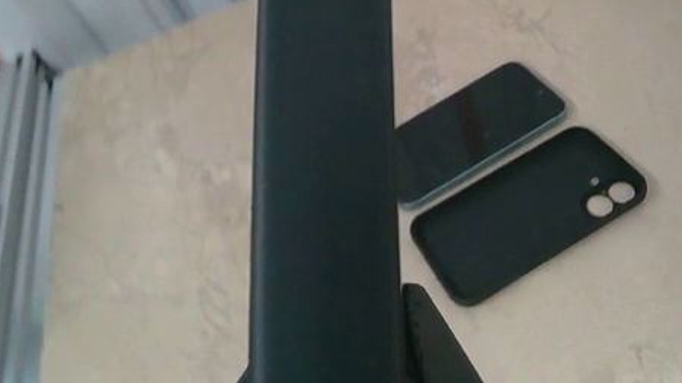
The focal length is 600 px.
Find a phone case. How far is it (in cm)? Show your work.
Location: (525, 214)
Opposite edges: (433, 269), (619, 154)
Size in pixels = √((619 - 433)² + (269 - 154)²) = 219 px
Actual size ≈ 15.1 cm
Distance = focal length × actual size / size in pixels = 600 × 15.1 / 219 = 41.4 cm
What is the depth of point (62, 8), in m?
0.680
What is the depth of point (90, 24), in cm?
70.2
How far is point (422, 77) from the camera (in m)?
0.511
